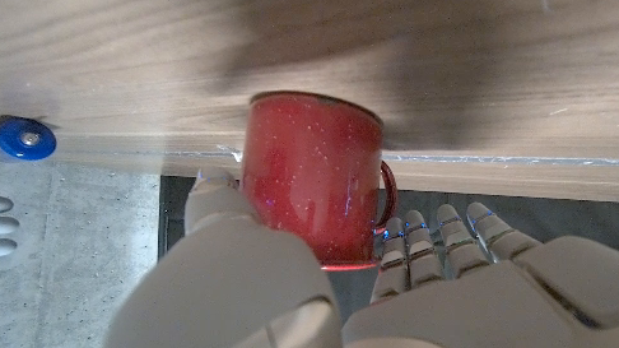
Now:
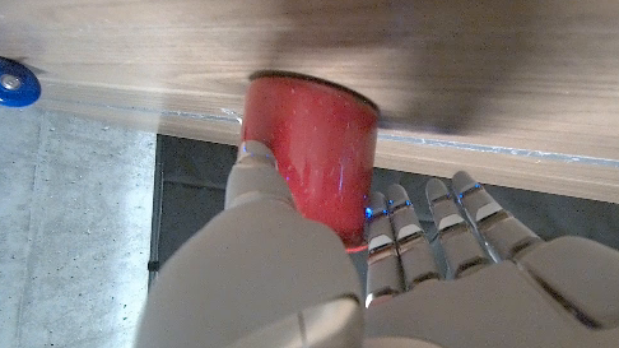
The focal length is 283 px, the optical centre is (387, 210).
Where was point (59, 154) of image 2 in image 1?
[68, 202]
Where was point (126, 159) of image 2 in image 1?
[132, 202]
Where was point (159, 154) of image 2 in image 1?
[163, 195]
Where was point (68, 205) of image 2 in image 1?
[77, 251]
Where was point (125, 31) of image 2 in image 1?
[130, 88]
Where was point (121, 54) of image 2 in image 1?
[127, 106]
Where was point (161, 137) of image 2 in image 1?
[164, 178]
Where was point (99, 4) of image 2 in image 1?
[110, 70]
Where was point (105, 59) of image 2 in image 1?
[113, 111]
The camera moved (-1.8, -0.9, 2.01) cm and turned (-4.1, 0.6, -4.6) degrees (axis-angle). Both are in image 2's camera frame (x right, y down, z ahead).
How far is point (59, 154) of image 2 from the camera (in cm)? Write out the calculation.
In image 1: (68, 202)
Lens distortion: small
Without the rotation = (68, 202) rotated by (4.1, -0.6, 4.6) degrees = (61, 155)
Shift in x = 61 - 59 = 2 px, too small to triangulate
Depth by eye ≈ 61.4 cm
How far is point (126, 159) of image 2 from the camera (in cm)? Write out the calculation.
In image 1: (132, 202)
Lens distortion: small
Without the rotation = (132, 202) rotated by (4.1, -0.6, 4.6) degrees = (127, 161)
Shift in y = 161 - 159 = 2 px, too small to triangulate
Depth by eye ≈ 72.4 cm
